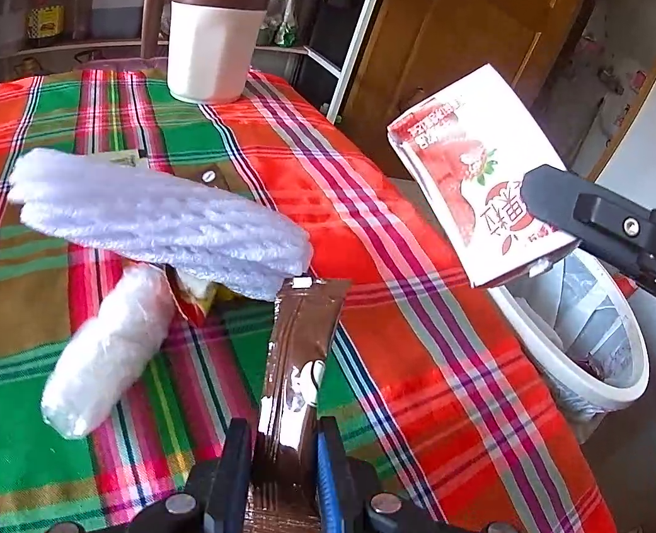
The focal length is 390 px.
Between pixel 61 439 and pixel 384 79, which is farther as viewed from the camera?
pixel 384 79

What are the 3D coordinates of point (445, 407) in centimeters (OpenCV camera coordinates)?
(5.7, 6.3, 16.7)

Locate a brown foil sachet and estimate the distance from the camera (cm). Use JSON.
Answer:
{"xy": [296, 381], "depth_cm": 10.0}

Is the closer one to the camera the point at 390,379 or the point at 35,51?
the point at 390,379

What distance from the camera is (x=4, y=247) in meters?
0.147

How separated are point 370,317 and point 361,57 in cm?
114.9

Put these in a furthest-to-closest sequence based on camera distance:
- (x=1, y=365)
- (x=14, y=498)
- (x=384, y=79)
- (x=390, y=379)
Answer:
(x=384, y=79)
(x=390, y=379)
(x=1, y=365)
(x=14, y=498)

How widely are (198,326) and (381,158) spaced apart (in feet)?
4.346

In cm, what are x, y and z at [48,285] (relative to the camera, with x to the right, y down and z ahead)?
(-12.6, 0.4, 14.3)

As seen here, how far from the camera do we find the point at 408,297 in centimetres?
21.4

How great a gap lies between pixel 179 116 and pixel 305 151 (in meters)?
0.110

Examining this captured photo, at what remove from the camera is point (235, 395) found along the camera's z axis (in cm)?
14.0

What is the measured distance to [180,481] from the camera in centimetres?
10.8

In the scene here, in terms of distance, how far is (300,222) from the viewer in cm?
22.5

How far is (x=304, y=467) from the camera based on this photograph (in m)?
0.095

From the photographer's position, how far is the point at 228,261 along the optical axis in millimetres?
131

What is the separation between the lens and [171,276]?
5.58 inches

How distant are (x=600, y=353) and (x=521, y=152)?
0.344 m

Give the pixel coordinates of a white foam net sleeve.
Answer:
(161, 223)
